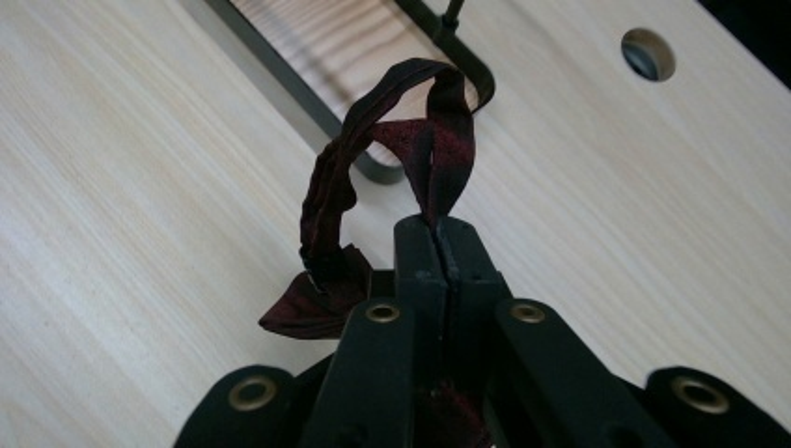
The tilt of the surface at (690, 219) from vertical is 90 deg.
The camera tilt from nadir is 18 deg.
